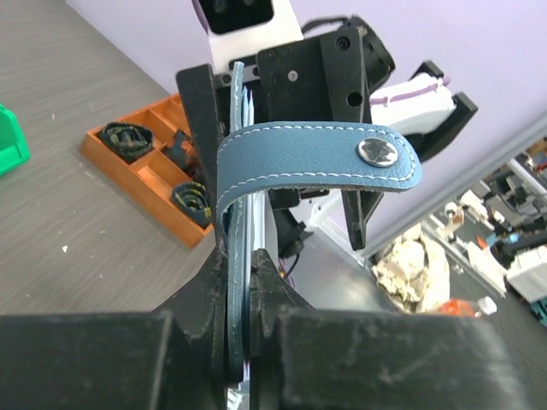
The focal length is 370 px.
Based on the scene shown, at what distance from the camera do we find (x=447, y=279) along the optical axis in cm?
102.3

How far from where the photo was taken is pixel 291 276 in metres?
0.76

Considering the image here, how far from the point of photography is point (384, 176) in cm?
8.8

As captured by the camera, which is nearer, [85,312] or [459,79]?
[85,312]

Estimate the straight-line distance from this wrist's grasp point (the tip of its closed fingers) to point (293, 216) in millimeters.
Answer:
468

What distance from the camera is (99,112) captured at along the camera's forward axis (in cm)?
70.3

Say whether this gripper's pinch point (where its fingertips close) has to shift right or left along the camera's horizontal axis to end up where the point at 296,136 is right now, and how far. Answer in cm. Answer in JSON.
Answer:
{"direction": "right", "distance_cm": 2.0}

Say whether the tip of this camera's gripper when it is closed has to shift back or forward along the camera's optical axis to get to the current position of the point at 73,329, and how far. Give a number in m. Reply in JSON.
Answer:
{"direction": "back", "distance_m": 0.117}

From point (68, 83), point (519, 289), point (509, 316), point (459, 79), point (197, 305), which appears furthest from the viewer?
point (519, 289)

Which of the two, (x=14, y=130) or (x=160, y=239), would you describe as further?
(x=160, y=239)

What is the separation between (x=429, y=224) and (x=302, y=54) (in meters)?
1.32

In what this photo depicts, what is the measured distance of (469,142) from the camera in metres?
0.80

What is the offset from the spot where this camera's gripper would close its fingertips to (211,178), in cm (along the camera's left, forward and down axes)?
(1.9, 5.3, -3.4)

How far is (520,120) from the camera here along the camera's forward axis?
759 millimetres

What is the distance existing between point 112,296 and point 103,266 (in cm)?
4.8

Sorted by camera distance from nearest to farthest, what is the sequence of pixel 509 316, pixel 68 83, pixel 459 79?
pixel 68 83 → pixel 459 79 → pixel 509 316

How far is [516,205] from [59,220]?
40.35 inches

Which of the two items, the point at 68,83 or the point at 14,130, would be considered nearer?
the point at 14,130

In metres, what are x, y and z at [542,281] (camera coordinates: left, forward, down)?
(-2.796, 4.059, 0.800)

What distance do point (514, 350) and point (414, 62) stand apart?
137.80 inches

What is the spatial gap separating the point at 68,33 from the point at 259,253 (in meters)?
0.91

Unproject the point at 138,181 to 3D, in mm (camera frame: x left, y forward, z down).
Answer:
(229, 606, -40)

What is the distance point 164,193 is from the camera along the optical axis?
0.67 metres

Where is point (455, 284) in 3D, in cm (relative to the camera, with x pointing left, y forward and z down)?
(-58.3, 122.9, 25.7)

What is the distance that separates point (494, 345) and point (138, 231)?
23.86 inches

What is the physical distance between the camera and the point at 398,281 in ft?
3.10

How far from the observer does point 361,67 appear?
0.20 metres
